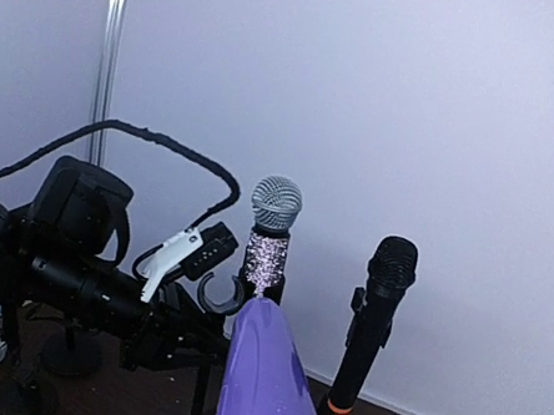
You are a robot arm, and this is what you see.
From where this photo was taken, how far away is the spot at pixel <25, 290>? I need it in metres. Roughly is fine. ~0.30 metres
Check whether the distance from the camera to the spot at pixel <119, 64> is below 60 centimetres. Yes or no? no
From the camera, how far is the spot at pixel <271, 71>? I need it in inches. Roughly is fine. ~29 inches
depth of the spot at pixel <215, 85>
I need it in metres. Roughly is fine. ~0.78 metres
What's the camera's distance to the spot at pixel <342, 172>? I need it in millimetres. ~718 millimetres
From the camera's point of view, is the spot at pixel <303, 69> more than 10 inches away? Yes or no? yes
